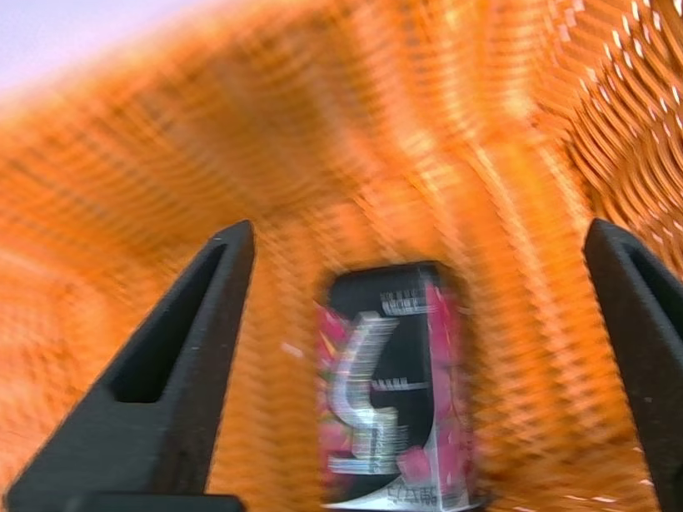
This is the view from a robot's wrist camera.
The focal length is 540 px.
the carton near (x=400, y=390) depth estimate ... 16.2 centimetres.
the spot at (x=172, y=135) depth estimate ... 18.1 centimetres.
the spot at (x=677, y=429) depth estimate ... 8.3 centimetres.
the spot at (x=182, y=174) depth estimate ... 20.0 centimetres.
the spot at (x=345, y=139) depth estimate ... 20.3 centimetres.
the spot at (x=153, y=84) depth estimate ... 16.1 centimetres.
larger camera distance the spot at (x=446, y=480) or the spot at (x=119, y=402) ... The spot at (x=446, y=480).
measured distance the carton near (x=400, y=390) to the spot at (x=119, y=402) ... 9.8 centimetres.
